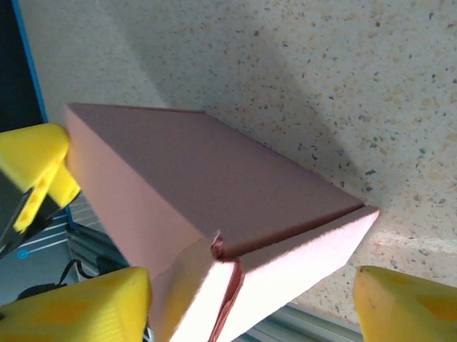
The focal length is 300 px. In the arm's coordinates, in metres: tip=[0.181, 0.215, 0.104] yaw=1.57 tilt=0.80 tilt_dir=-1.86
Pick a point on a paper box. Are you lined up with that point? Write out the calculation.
Paper box: at (177, 184)
Going straight down, the gripper lands at: (271, 269)
Offset right in the picture: about -0.044 m
Offset up in the picture: about 0.022 m
Picture right, in the arm's axes = (cos(yaw), sin(yaw)) = (cos(1.57), sin(1.57)) = (0.001, 1.000)
Picture up, in the arm's axes = (-sin(yaw), cos(yaw)) = (-1.000, 0.001)
Move = offset right * picture right + offset up * picture up = -0.044 * (0.001, 1.000) + 0.022 * (-1.000, 0.001) = (-0.022, -0.044) m
New position = tip + move = (0.181, 0.215) + (-0.022, -0.044) = (0.159, 0.171) m
Length of the move = sqrt((-0.022)^2 + (-0.044)^2) = 0.049 m
Lined up (within 0.02 m)? 0.049 >= 0.02, so no
